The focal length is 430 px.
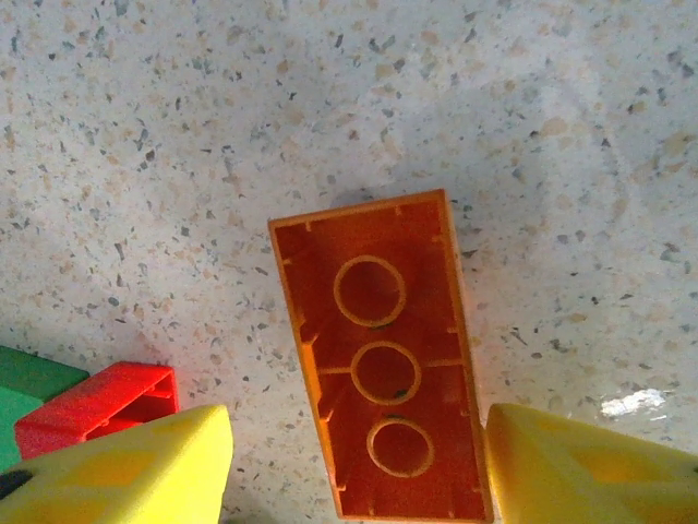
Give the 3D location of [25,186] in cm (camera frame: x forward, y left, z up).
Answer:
(11.8, 9.0, 2.2)

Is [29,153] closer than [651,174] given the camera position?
No

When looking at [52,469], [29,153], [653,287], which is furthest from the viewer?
[29,153]

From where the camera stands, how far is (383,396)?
0.277 feet

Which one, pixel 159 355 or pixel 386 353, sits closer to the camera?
pixel 386 353

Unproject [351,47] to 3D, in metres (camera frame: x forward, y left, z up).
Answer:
(0.088, 0.000, 0.045)

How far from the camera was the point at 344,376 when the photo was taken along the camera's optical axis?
0.092 metres

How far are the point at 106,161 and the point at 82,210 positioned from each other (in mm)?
16

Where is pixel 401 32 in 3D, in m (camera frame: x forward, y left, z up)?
(0.085, -0.010, 0.047)

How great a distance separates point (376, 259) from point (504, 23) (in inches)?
2.00

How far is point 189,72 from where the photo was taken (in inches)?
3.86

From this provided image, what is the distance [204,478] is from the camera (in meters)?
0.078

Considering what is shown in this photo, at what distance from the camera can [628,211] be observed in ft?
0.271

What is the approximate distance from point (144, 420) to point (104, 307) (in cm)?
3.4

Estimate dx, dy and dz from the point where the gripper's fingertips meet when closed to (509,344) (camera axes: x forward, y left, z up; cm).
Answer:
(0.2, -3.4, 1.7)

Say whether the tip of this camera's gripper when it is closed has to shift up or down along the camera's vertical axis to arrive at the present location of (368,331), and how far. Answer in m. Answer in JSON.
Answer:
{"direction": "up", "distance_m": 0.021}

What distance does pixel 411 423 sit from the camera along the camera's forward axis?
0.084m

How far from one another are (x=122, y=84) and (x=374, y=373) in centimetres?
9.1

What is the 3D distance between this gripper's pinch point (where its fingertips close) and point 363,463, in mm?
10

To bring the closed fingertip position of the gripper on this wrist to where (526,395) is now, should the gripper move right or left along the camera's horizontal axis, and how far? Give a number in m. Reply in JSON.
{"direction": "right", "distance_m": 0.039}

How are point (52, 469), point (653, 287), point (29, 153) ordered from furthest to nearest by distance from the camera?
1. point (29, 153)
2. point (653, 287)
3. point (52, 469)

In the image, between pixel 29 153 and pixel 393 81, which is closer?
pixel 393 81

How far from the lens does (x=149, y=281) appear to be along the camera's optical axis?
4.52 inches

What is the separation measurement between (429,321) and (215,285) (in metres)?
0.055

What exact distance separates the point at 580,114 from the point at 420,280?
4.4cm

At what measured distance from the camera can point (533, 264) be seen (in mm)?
89

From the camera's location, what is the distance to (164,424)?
0.078m
